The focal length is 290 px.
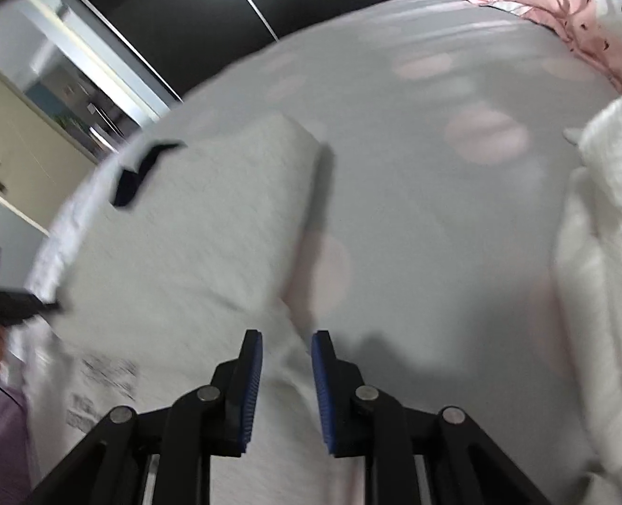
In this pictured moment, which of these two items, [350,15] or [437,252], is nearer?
[437,252]

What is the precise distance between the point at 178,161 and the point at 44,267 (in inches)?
29.52

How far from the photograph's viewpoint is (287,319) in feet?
0.536

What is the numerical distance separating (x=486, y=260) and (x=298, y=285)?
116mm

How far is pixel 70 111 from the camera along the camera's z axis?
275.3 cm

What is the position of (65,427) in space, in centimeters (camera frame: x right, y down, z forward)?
(-29.9, 21.7, 21.2)

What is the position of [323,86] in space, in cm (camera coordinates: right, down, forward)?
(1.9, -19.6, 30.5)

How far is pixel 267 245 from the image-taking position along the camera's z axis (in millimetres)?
181

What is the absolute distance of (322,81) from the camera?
0.315 meters

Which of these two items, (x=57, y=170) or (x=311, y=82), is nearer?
(x=311, y=82)

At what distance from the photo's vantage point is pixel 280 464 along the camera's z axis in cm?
12.6

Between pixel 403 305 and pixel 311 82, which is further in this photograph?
pixel 311 82

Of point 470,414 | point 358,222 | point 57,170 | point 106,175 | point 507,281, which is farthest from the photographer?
point 57,170

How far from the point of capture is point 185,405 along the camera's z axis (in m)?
0.067

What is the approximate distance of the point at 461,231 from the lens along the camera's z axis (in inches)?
6.05

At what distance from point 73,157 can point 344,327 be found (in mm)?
2362

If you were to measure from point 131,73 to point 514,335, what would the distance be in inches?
76.36

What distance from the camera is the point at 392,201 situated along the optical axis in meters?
0.185

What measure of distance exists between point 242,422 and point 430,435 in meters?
0.053

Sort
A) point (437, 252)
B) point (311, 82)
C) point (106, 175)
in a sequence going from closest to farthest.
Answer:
point (437, 252) < point (311, 82) < point (106, 175)

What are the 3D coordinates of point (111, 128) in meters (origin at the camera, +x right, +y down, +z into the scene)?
(-2.920, -1.908, 3.303)

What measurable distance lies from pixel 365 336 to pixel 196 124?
45.0cm

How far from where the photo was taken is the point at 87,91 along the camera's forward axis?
2.809 metres
